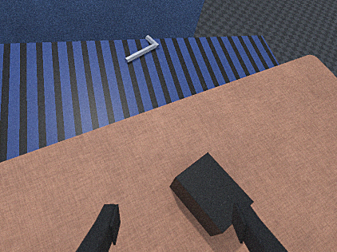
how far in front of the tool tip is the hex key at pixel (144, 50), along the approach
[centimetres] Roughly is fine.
22
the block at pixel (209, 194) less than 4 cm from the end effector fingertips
no
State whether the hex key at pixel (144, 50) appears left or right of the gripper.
left
